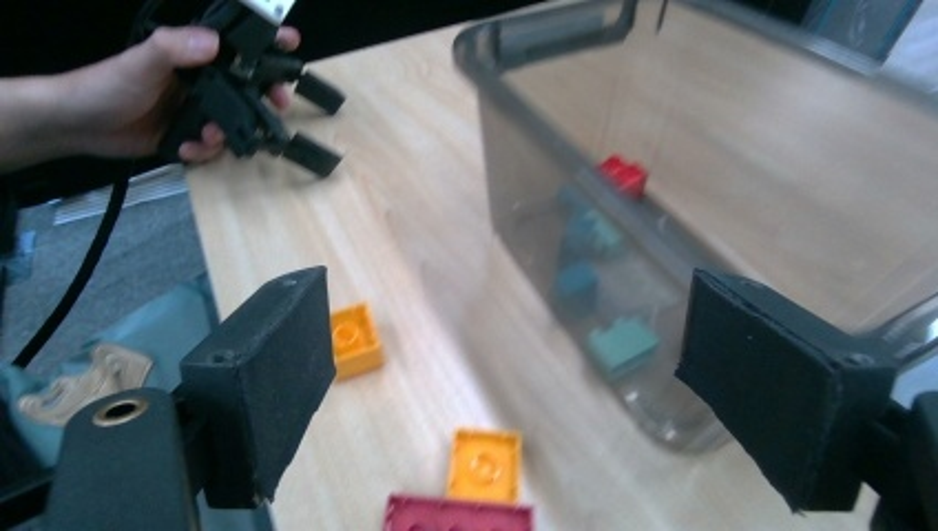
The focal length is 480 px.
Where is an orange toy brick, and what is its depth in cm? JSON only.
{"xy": [357, 341], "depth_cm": 25.7}
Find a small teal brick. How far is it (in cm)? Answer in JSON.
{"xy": [622, 344], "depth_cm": 21.7}
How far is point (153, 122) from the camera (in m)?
0.36
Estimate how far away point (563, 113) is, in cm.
31.9
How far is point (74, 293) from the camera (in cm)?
42.2
